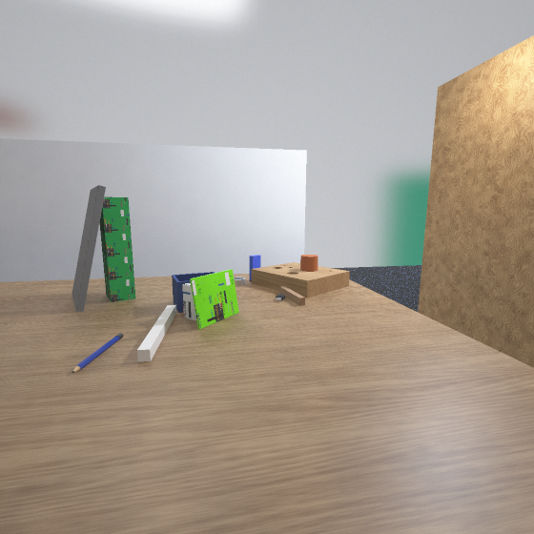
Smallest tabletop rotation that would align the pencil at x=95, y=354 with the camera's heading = 3°
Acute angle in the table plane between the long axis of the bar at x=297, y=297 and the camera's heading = 20°
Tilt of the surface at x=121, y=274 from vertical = 0°
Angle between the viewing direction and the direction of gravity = 80°
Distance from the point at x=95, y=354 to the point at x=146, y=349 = 7.1 cm
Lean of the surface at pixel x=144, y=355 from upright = 2°
